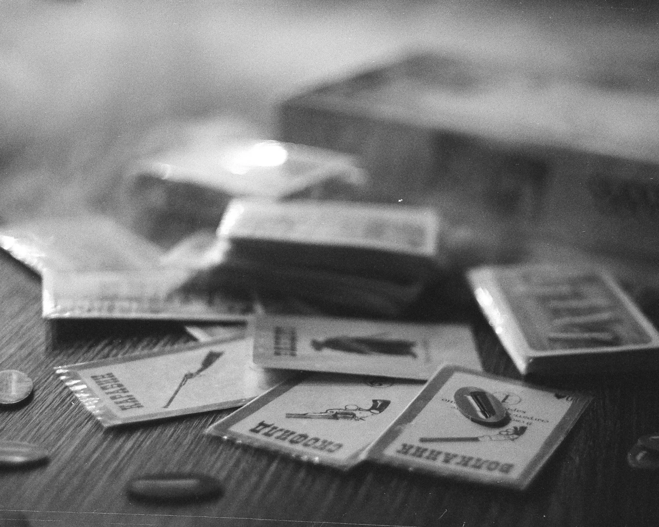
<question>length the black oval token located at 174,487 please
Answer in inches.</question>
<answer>about 1.2 inches</answer>
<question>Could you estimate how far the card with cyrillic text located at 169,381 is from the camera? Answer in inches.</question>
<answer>about 17.0 inches</answer>
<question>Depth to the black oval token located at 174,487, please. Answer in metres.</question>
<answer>about 0.369 metres</answer>
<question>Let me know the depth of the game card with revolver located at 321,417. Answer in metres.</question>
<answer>about 0.410 metres</answer>
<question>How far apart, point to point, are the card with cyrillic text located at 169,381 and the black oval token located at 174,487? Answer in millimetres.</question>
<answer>about 70 millimetres</answer>
